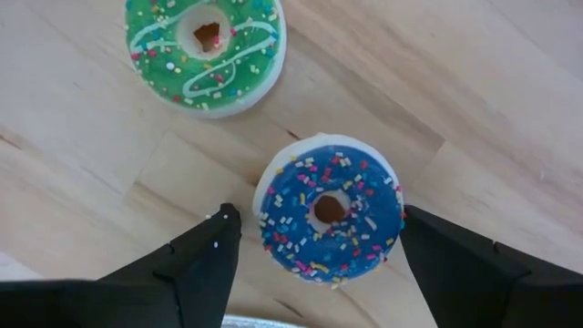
The physical width of the small blue sprinkled donut seen at <329, 212> comes out to 46 millimeters.
The segment joining the small green donut seen at <207, 44> and the small blue sprinkled donut seen at <329, 212> has a length of 63 millimeters.
